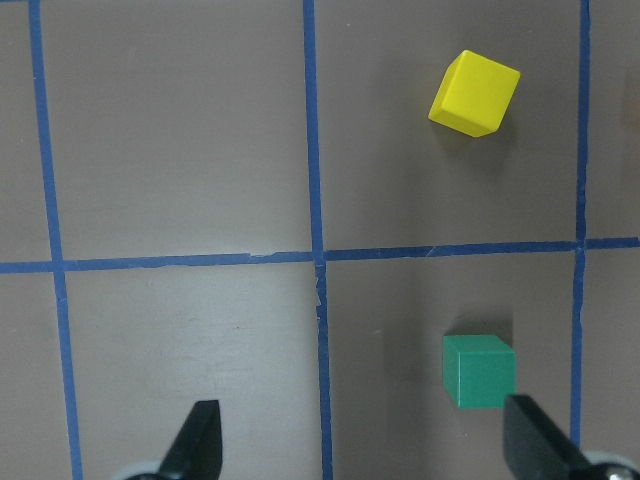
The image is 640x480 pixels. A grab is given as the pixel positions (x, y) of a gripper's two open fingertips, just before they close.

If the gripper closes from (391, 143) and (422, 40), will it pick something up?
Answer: No

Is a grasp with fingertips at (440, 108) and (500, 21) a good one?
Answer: No

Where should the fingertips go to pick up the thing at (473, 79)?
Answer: [[429, 82], [506, 115]]

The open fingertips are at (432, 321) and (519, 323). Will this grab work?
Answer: No

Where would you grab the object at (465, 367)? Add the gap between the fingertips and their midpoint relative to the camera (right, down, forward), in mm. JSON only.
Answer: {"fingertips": [[431, 361], [517, 361]], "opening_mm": 79, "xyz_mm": [136, 111, 418]}

